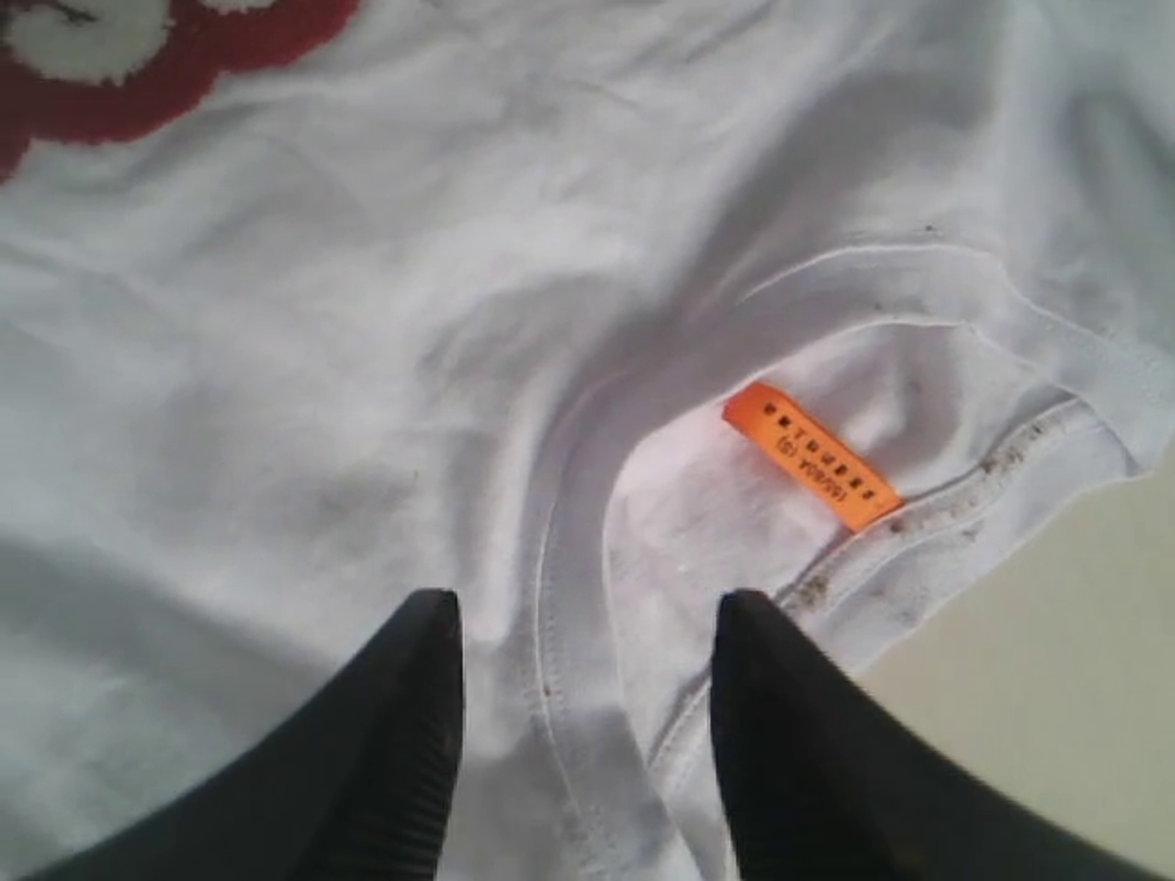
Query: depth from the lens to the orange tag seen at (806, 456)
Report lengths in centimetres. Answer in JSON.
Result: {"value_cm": 20.8}
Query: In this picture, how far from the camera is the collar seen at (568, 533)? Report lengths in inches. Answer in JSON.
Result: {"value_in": 7.7}
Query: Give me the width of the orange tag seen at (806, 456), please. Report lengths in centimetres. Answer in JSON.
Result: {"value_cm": 1.4}
